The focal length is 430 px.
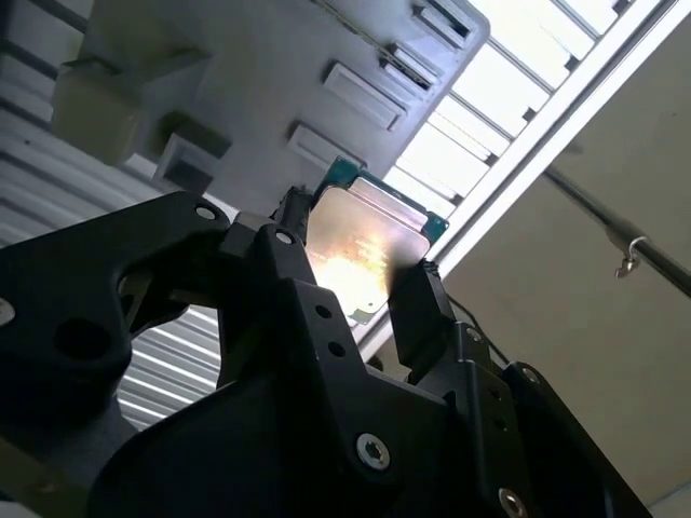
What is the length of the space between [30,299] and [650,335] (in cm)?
183.4

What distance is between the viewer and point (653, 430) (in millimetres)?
1798

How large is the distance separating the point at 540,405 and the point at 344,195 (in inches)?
3.07

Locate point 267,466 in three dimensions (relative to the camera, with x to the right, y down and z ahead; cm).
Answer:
(-1.1, 3.1, 6.2)

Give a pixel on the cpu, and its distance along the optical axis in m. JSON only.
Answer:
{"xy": [362, 231], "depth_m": 0.138}

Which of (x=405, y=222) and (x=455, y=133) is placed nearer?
(x=405, y=222)

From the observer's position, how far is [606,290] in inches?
54.57

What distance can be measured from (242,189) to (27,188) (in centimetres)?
16.9

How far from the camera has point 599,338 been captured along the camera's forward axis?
4.907 ft

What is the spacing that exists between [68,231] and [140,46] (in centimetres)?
25.1

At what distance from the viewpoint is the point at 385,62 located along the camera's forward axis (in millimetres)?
280

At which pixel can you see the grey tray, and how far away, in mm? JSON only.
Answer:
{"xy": [249, 65], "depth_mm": 280}

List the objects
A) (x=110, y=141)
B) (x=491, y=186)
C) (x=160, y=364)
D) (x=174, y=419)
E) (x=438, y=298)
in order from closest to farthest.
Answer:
(x=174, y=419), (x=438, y=298), (x=110, y=141), (x=491, y=186), (x=160, y=364)

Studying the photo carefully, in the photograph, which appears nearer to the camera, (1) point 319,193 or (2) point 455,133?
(1) point 319,193

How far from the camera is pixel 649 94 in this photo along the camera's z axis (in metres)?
1.081

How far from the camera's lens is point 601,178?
47.09 inches

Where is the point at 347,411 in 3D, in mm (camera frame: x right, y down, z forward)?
(0, 24, 66)

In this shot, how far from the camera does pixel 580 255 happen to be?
1.315m

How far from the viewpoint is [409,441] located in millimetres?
74
